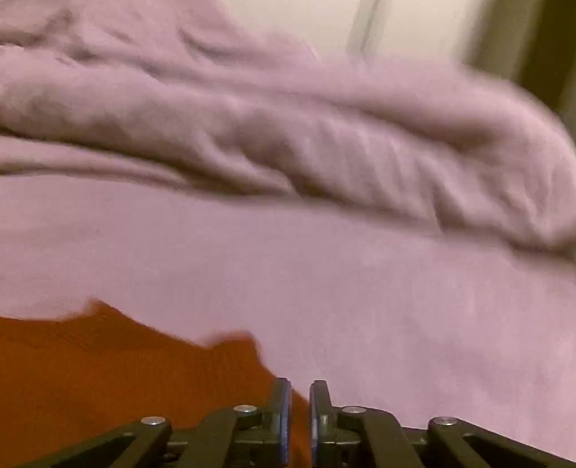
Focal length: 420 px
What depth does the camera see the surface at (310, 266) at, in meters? approximately 0.339 meters
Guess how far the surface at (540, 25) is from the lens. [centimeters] approximately 286.6 centimeters
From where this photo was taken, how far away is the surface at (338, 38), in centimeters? approximately 183.5 centimeters
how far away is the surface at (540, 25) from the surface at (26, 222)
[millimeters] approximately 3961 millimeters
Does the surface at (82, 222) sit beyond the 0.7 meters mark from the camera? no
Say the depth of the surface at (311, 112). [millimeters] approximately 466 millimeters
